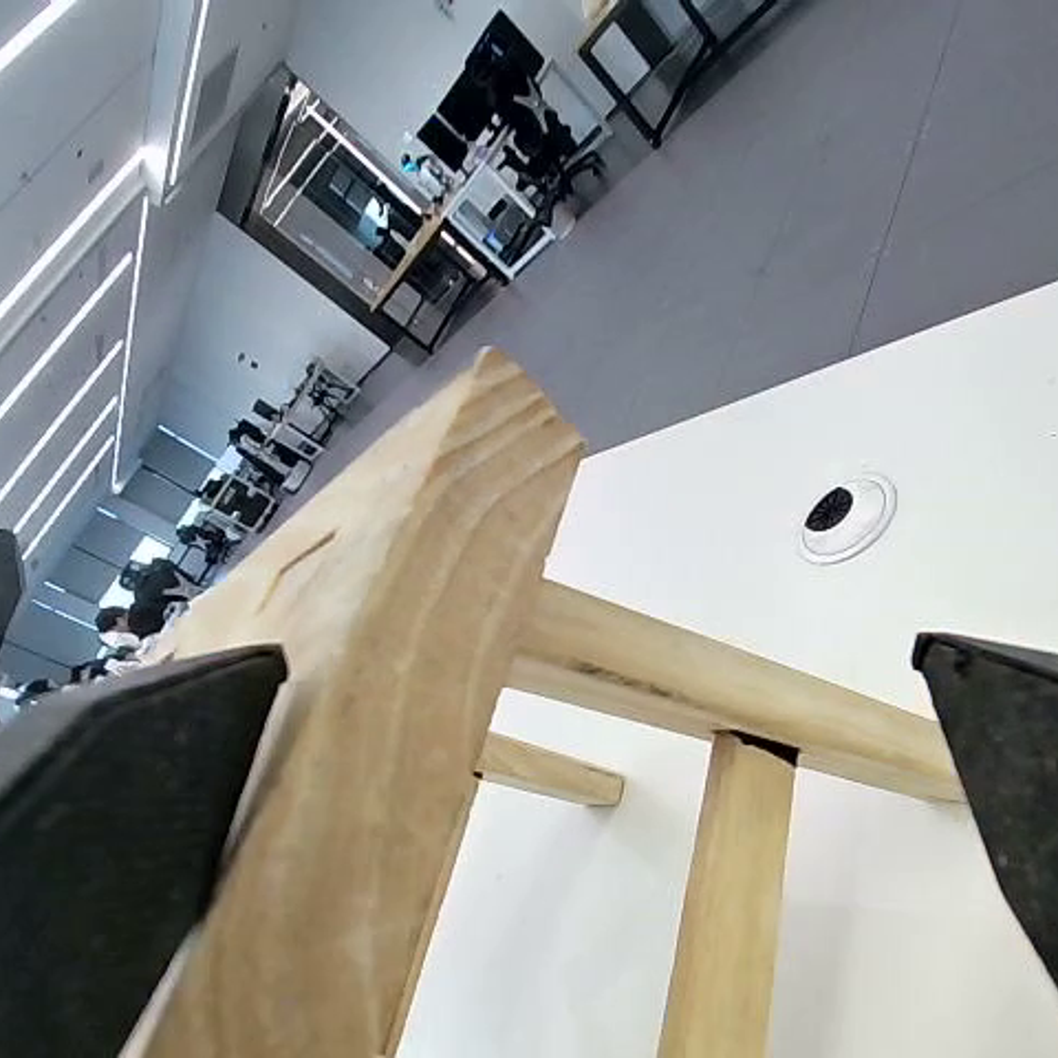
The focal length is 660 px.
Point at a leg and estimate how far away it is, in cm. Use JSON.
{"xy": [721, 904], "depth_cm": 16.0}
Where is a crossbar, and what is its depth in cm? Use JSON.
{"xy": [699, 684], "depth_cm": 14.6}
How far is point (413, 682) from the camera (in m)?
0.090
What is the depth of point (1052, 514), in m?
0.282
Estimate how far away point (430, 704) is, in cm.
9.1
